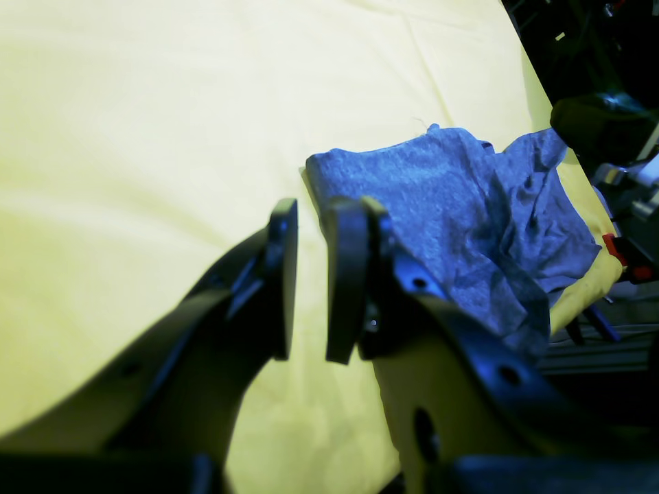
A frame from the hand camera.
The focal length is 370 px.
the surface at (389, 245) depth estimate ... 10 cm
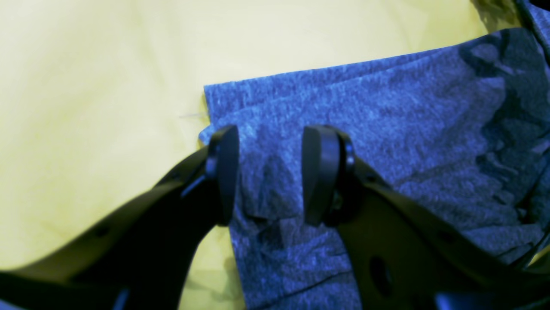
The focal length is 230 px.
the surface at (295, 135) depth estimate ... 17 cm
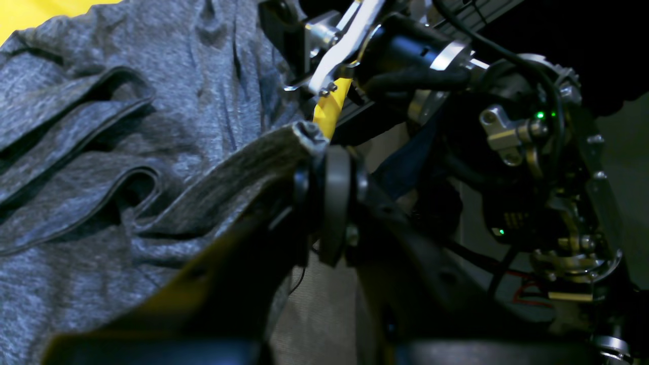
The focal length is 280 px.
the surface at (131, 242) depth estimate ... 17 cm
